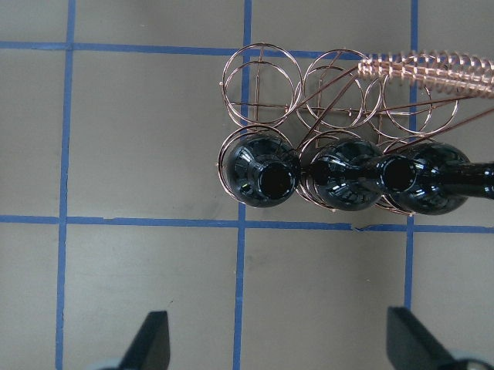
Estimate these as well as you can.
[INFO] the outer bottle at (x=349, y=171) horizontal side vs hand: right
[INFO] the outer bottle at (x=349, y=171) offset from the jaw tips along pointing direction (cm): 16.5
